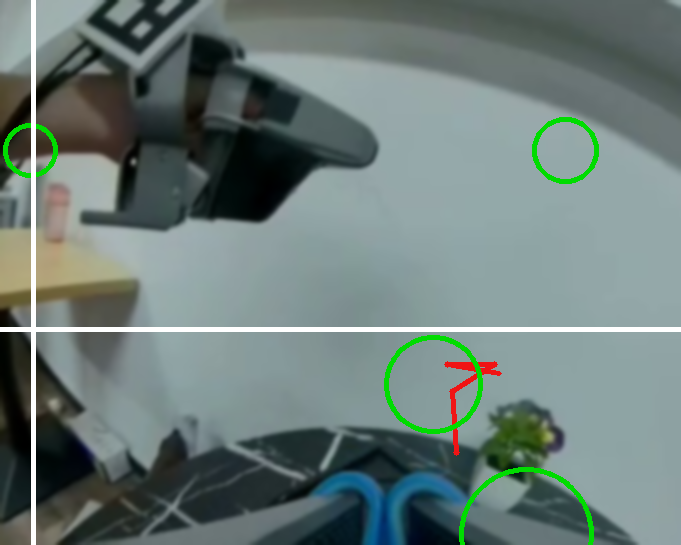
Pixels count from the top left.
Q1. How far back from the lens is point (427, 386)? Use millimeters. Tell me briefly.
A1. 502 mm or so.

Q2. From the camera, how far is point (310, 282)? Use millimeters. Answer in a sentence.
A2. That's 597 mm.

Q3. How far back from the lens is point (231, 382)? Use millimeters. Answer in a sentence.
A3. The camera is 699 mm from point (231, 382).

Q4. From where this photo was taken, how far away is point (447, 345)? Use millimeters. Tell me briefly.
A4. 489 mm.

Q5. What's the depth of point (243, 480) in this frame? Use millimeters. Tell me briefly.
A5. Close to 295 mm.

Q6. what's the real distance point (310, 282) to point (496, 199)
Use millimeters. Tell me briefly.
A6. ~360 mm

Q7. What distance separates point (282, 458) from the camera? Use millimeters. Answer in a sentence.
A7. It's roughly 356 mm from the lens.

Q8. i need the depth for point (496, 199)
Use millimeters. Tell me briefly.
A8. 466 mm from the camera.

